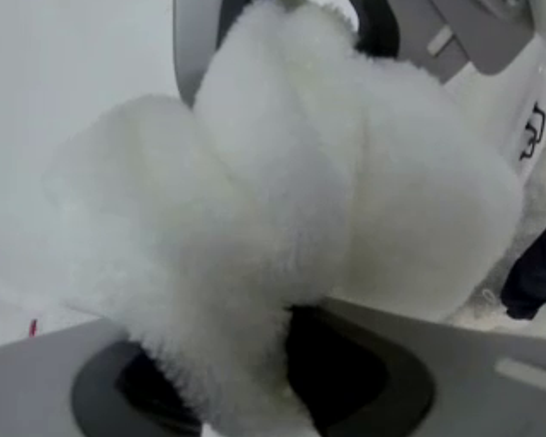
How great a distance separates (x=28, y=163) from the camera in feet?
1.357

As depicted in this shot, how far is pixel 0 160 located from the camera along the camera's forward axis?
375 mm

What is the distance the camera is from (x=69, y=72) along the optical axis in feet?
1.162

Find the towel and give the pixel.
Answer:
[288, 196]

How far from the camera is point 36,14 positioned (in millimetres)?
256

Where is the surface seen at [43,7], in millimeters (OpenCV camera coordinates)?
(-410, -367, 256)

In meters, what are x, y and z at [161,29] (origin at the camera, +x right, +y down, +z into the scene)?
(-0.213, -0.366, 0.389)

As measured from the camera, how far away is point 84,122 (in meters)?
0.429

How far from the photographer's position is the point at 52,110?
0.379 m

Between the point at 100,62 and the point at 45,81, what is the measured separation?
0.120 m

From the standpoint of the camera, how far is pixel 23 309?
1.951 ft

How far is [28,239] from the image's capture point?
0.514 metres
